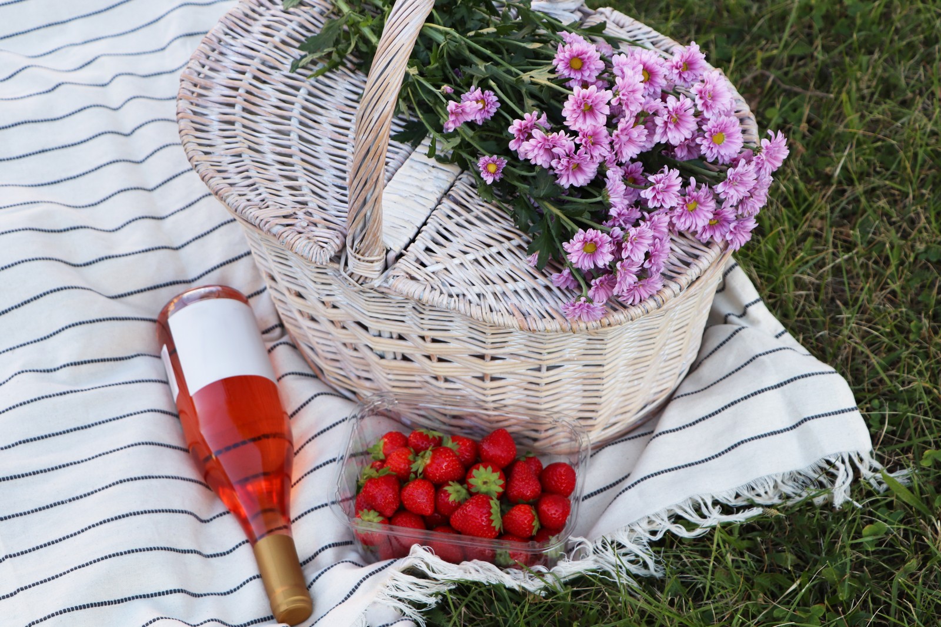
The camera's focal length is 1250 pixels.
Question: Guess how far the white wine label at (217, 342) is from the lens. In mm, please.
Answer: Approximately 902 millimeters.

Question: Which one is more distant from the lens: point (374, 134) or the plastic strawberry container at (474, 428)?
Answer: The plastic strawberry container at (474, 428).

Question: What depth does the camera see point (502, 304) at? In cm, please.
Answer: Approximately 79.1 centimeters.

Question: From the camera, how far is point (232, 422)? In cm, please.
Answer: Approximately 88.1 centimeters.

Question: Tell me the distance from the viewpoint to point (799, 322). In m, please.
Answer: Approximately 1.016 meters.

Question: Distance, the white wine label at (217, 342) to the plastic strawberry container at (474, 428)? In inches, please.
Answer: Approximately 7.7 inches.

